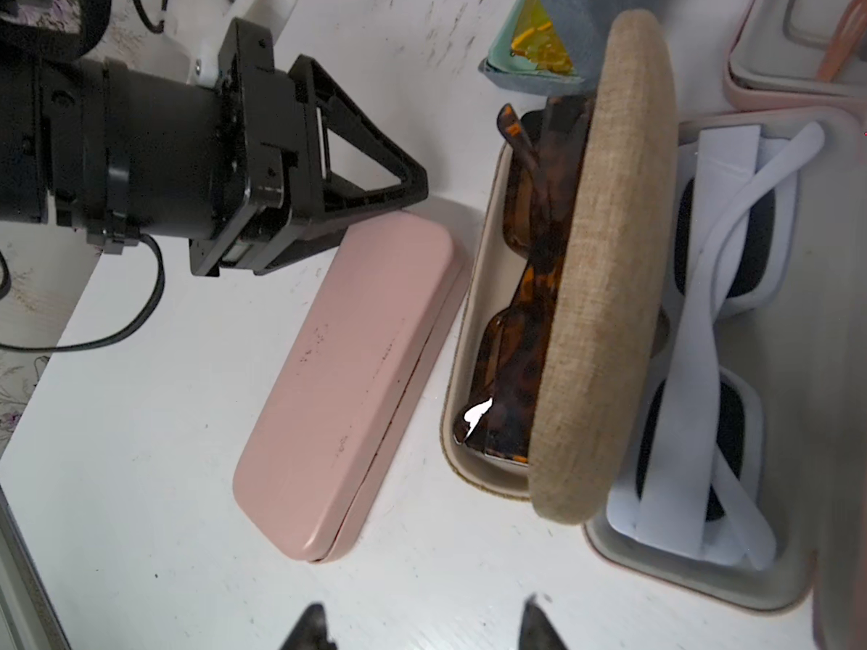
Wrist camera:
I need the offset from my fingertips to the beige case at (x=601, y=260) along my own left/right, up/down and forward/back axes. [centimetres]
5.5 to the right, 4.8 up, 7.5 forward

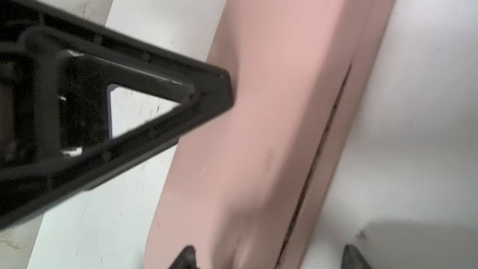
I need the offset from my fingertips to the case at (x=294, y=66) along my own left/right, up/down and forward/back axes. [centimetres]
1.0 to the right, 5.5 up, 2.6 forward

